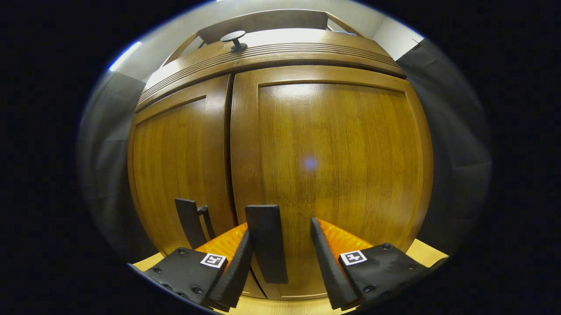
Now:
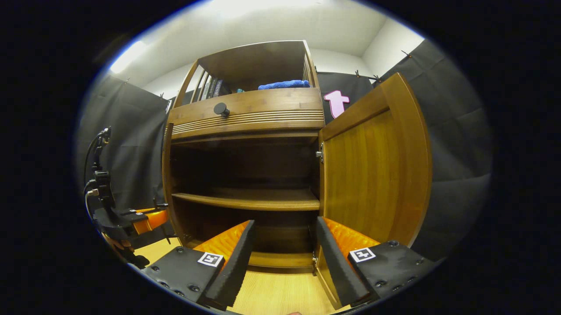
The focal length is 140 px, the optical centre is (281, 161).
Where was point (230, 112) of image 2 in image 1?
[245, 45]
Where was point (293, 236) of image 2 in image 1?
hidden
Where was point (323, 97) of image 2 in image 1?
hidden
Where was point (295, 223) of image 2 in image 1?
hidden
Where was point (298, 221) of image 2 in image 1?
hidden
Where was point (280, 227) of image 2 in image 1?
hidden
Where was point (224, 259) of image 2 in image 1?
on the gripper
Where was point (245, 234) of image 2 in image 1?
on the gripper
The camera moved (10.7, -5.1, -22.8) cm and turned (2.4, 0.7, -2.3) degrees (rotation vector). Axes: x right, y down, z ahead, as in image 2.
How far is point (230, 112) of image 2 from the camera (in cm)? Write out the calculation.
Match in image 1: (245, 45)
Lens distortion: too large to triangulate
Estimated depth ≈ 38.9 cm
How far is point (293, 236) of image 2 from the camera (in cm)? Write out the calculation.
Match in image 1: hidden, so can't triangulate
Estimated depth ≈ 65.9 cm
